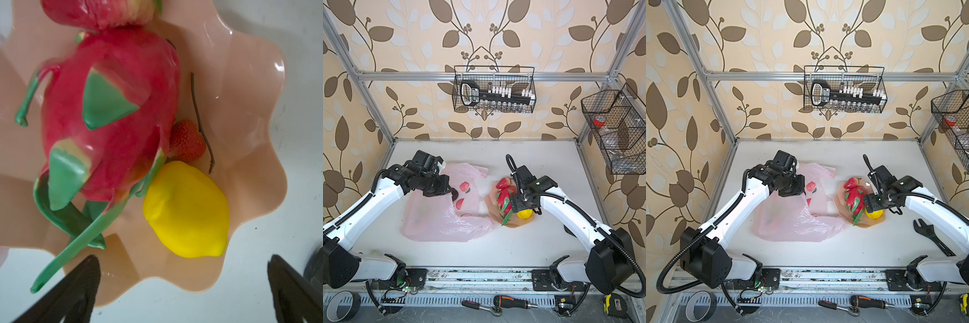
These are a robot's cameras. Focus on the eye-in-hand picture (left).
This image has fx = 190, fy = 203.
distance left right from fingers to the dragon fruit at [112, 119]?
left by 3.9 cm

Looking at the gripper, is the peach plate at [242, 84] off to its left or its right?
right

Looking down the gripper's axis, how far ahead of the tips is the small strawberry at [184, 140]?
9.6 cm

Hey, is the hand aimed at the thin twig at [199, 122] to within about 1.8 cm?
no

